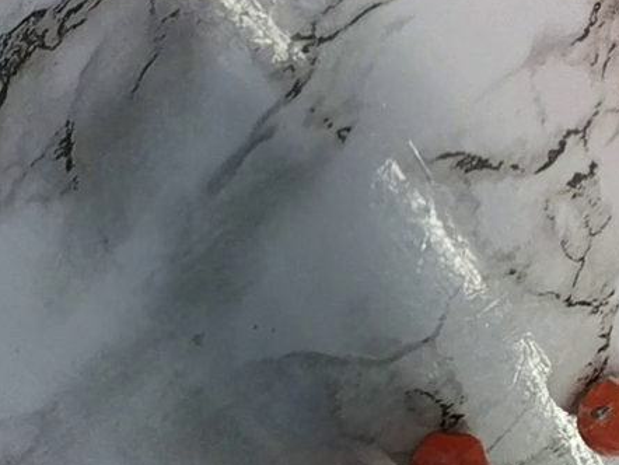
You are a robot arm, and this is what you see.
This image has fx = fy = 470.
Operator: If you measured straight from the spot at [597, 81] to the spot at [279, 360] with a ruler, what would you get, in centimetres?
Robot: Approx. 7 centimetres.
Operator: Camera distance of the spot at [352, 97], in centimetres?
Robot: Approx. 7 centimetres.
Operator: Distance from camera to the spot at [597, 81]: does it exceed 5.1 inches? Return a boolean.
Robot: False
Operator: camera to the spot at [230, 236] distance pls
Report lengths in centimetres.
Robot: Approx. 7 centimetres.
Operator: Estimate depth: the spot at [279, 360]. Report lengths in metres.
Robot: Approx. 0.08 metres.
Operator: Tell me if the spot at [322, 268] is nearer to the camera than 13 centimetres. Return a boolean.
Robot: True
